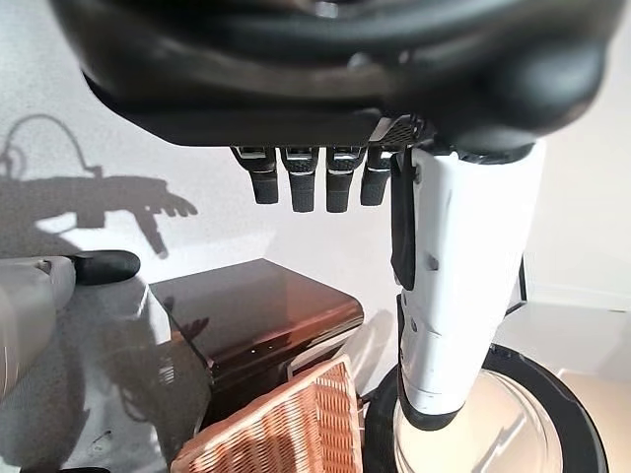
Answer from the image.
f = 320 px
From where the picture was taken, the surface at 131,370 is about 61.6 cm away.
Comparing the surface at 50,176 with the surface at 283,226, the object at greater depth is the surface at 283,226.
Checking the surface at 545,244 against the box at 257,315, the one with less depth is the box at 257,315.
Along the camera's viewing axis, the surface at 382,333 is 106.4 cm out.
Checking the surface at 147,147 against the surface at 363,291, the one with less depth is the surface at 147,147.
